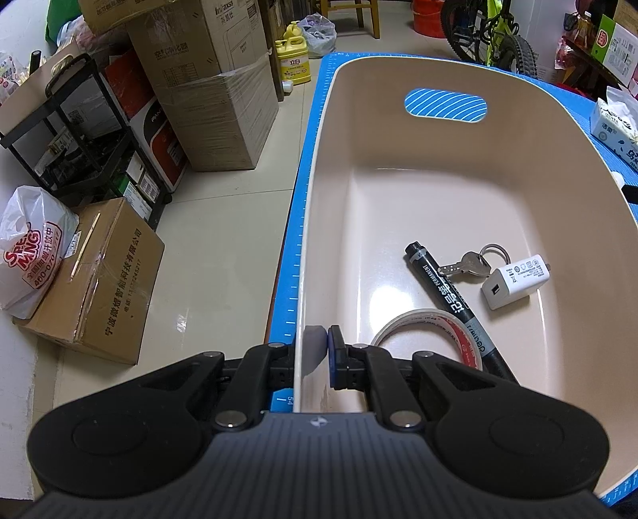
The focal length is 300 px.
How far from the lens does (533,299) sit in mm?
205

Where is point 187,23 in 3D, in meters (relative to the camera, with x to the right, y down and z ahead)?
(-0.320, -0.570, 0.490)

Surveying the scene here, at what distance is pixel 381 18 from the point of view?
5.765 ft

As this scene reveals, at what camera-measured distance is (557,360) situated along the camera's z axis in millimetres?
173

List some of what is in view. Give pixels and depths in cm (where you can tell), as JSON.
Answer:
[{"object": "blue mat", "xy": [293, 256]}, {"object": "white charger", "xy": [514, 282], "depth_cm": 17.8}, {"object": "black marker", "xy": [443, 290], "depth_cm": 20.8}, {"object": "beige bin", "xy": [399, 168], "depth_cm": 28.1}]

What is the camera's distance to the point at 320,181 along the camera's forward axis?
15.1 cm

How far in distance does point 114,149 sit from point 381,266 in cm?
79.1

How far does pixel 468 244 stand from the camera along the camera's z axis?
238 mm

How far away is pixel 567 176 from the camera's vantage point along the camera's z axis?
0.174 meters

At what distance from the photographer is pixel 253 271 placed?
77.1cm

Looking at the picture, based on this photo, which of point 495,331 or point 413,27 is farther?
point 413,27

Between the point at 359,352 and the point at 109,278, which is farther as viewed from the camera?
the point at 109,278

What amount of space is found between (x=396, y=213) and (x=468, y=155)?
0.334 ft

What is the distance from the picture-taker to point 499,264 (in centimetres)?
22.5

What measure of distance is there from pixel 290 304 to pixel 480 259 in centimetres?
16.0

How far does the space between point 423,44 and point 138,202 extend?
5.989 feet

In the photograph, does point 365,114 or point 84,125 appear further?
point 84,125

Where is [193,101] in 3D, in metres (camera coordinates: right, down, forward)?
(-0.364, -0.458, 0.714)
